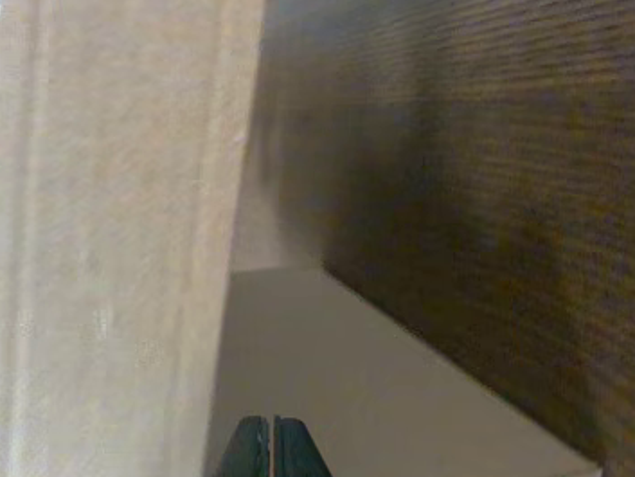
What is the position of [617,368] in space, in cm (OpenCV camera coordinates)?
(7.0, 3.0, 14.2)

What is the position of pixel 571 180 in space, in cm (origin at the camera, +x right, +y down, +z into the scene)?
(6.4, -1.5, 15.1)

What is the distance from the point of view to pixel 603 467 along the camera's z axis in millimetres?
148

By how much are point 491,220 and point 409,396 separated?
0.06 meters

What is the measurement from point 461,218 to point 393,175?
0.159ft

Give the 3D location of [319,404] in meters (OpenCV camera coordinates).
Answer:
(0.000, 0.044, 0.157)

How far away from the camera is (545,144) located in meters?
0.16

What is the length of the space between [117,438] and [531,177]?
0.410ft

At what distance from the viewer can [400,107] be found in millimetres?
231

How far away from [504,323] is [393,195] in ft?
0.26

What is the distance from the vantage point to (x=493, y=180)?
7.10 inches

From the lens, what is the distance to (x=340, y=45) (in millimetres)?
280

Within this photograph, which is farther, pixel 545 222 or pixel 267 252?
pixel 267 252

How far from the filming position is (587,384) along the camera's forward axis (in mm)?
151

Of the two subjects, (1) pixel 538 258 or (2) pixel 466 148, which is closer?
(1) pixel 538 258

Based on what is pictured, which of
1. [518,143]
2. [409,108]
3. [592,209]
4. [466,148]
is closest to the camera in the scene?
[592,209]

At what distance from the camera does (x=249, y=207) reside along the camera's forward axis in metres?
0.47

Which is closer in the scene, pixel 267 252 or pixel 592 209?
pixel 592 209

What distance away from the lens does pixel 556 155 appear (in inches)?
6.12

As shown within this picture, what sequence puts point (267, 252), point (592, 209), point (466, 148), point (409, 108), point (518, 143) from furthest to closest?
1. point (267, 252)
2. point (409, 108)
3. point (466, 148)
4. point (518, 143)
5. point (592, 209)

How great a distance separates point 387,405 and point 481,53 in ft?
0.36

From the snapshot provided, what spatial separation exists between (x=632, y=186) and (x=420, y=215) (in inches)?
3.61

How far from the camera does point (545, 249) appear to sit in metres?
0.16
